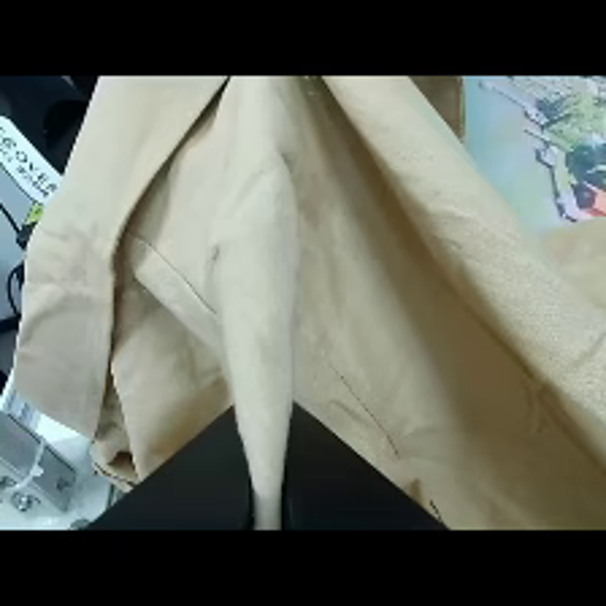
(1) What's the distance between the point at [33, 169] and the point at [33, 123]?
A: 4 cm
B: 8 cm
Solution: A
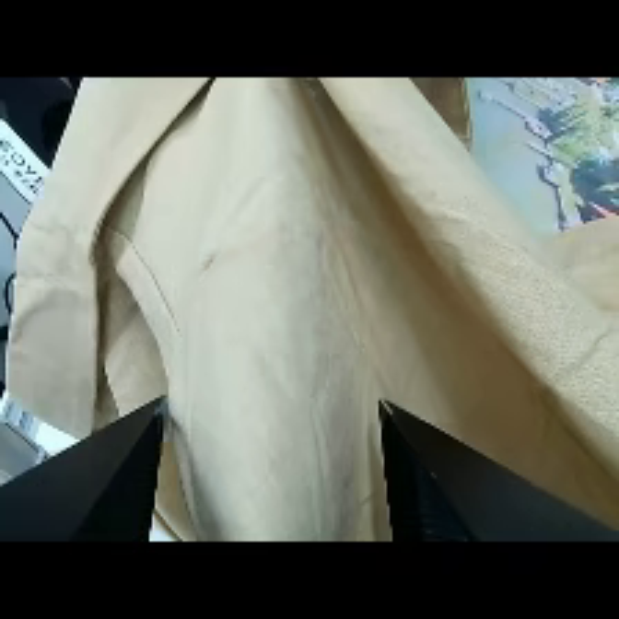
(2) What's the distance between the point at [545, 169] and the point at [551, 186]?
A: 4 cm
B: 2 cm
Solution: B
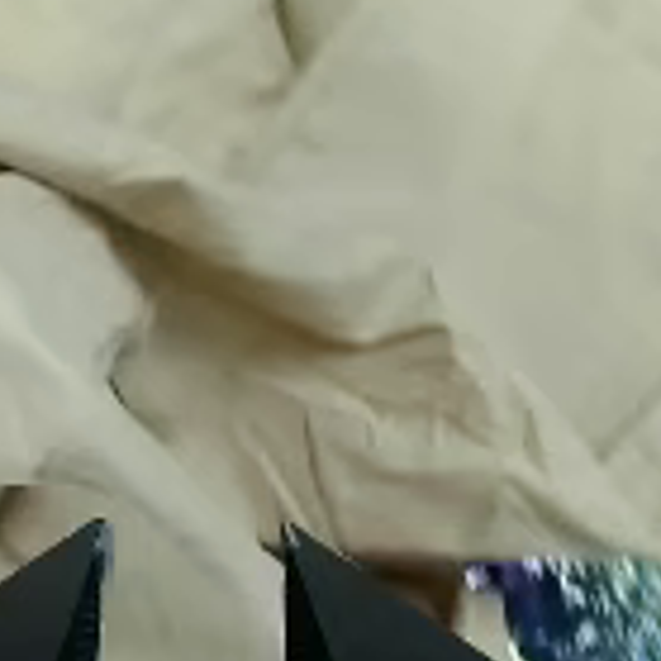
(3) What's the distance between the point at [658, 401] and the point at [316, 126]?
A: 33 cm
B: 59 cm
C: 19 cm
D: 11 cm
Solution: C
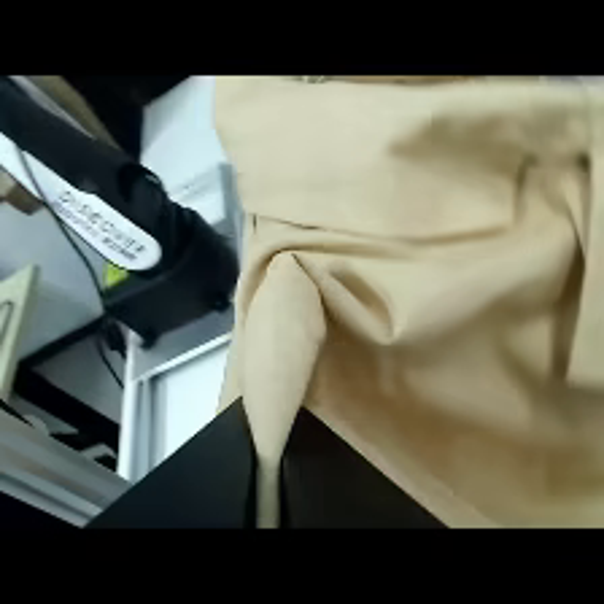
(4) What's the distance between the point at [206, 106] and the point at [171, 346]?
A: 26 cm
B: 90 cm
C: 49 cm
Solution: C
